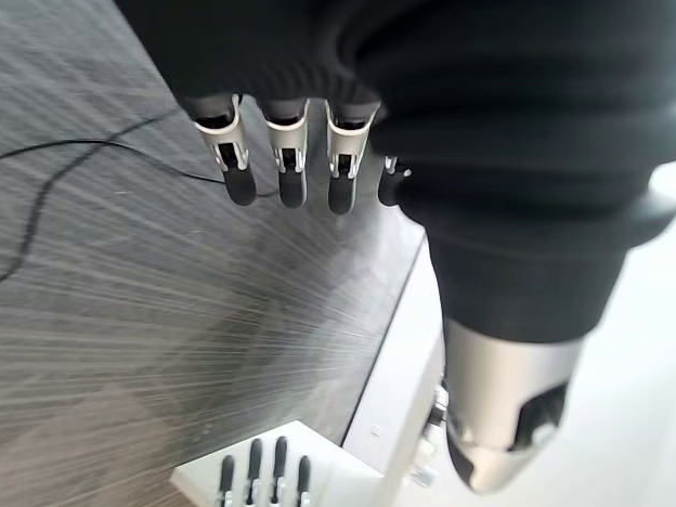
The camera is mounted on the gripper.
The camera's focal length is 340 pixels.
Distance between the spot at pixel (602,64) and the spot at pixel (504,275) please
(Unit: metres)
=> Just about 0.030m.
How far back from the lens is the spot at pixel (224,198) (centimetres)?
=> Depth: 103.4cm.
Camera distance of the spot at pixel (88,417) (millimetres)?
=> That's 864mm.
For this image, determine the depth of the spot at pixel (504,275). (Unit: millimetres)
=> Its depth is about 54mm.
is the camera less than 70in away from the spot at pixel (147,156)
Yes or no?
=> Yes
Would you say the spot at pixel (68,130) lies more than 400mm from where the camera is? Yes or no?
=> Yes
